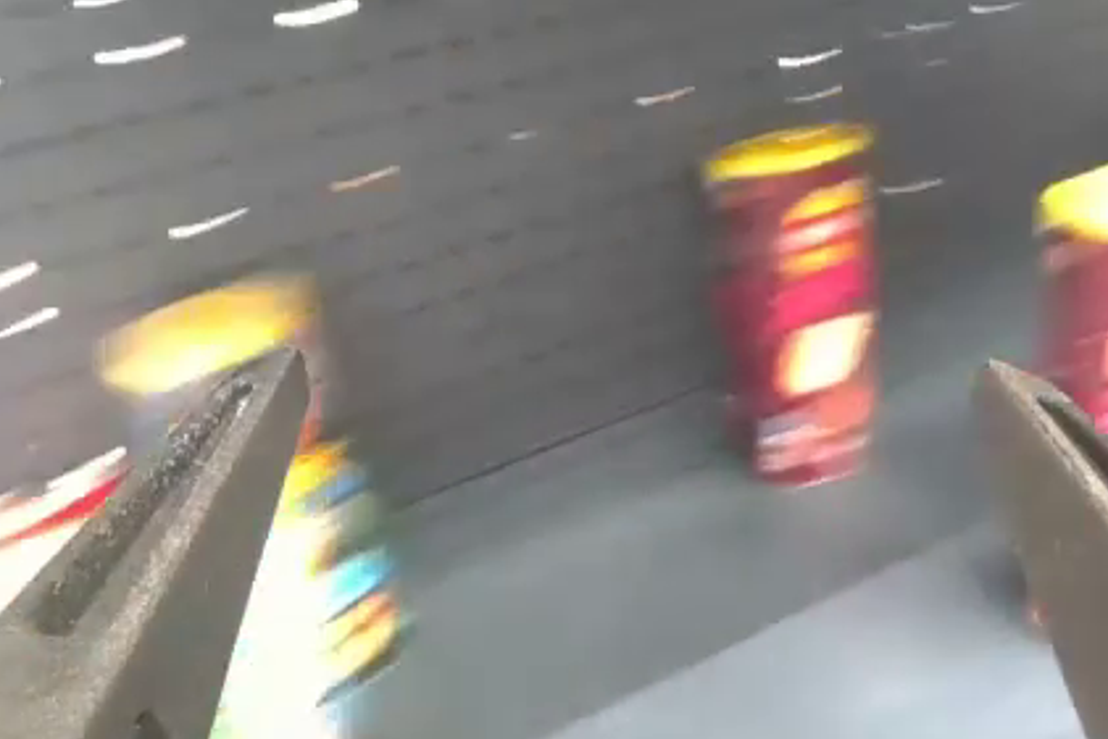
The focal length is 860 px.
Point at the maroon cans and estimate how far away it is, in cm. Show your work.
Pixel: (796, 306)
Edge pixels: (787, 131), (800, 485)
Size in the image = sqrt((800 - 787)^2 + (485 - 131)^2) = 354 px
True size ≈ 21.1 cm
Distance from the camera = focal length * true size / size in the image = 860 * 21.1 / 354 = 51.3 cm
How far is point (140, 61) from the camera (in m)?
0.363
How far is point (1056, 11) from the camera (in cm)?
57.7
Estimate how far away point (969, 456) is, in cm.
53.6
